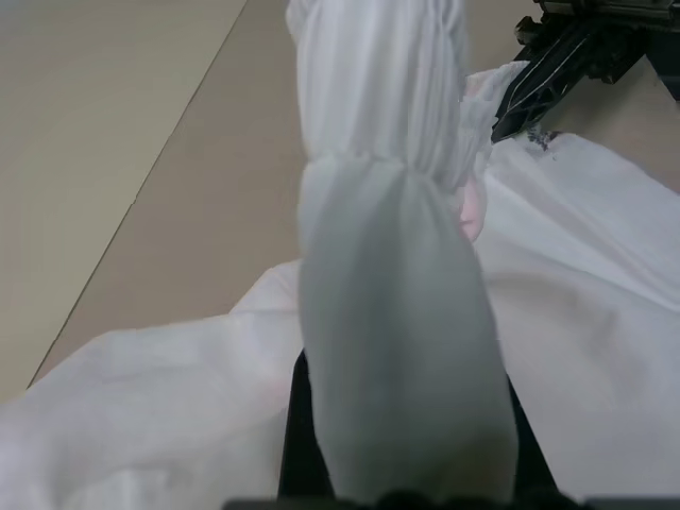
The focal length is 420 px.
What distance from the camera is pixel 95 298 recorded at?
244 mm

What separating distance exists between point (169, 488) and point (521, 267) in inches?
6.89

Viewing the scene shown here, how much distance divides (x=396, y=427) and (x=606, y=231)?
0.17m

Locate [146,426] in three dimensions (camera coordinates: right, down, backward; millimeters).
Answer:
(-76, 68, -165)

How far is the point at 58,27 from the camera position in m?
0.52

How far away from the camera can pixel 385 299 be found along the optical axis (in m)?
0.09

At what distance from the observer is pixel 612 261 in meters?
0.19

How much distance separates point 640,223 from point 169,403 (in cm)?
23.1

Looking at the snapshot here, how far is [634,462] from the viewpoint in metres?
0.15

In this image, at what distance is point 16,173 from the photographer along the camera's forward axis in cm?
33.5

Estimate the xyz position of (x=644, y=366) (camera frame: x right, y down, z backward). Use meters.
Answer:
(0.118, 0.043, -0.158)

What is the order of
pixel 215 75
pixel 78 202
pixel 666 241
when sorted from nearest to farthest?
pixel 666 241 → pixel 78 202 → pixel 215 75

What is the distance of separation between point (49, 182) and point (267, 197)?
185mm

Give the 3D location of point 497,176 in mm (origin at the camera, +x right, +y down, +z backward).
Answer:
(85, -42, -222)

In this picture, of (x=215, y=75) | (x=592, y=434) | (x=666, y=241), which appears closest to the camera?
(x=592, y=434)

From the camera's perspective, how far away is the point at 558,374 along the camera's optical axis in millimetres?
161

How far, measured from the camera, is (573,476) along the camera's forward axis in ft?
0.46

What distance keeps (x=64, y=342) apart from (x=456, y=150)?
22.7 centimetres

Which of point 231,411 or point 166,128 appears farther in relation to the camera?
point 166,128

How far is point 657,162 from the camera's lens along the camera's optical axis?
254 millimetres

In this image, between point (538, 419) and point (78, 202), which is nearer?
point (538, 419)

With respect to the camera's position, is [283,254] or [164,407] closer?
[164,407]

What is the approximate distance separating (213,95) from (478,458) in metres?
0.37
